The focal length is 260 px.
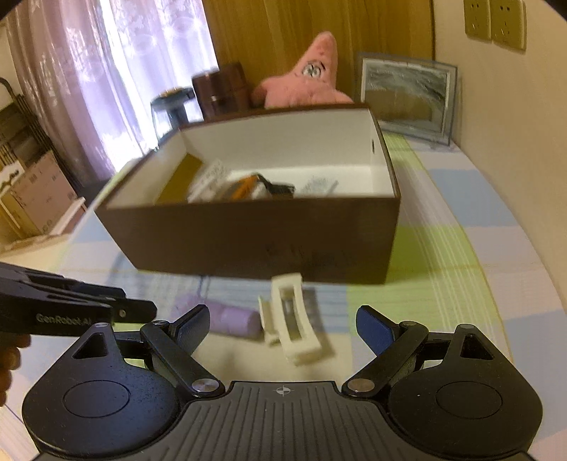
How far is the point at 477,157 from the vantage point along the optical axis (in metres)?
0.385

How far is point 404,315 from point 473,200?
24.4 cm

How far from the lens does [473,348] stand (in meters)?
0.068

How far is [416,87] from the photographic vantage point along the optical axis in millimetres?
415

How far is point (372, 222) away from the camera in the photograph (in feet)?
0.689

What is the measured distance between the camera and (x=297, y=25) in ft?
1.362

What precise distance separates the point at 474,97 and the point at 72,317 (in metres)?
0.609

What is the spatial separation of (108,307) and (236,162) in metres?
0.390

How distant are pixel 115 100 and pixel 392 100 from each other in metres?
1.602

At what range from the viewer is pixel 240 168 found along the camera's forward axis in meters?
0.479

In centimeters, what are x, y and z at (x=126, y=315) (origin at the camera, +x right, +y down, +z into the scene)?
(-11.4, 5.0, 16.3)

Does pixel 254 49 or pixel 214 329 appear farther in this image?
pixel 254 49

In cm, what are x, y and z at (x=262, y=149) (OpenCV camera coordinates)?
(-3.7, -16.9, 44.0)

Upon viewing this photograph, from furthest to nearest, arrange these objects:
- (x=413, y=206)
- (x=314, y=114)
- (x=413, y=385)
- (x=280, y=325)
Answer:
(x=314, y=114), (x=413, y=206), (x=280, y=325), (x=413, y=385)

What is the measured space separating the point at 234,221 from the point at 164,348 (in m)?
0.173

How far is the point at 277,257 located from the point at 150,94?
1549mm

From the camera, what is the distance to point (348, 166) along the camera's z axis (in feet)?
1.430

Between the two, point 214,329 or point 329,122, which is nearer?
point 214,329

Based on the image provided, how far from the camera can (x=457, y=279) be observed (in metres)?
0.256

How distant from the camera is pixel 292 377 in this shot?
223 mm

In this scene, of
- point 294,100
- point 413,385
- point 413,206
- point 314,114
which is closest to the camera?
point 413,385

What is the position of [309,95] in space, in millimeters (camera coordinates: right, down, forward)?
(47, -276, 429)

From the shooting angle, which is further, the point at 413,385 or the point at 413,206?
the point at 413,206
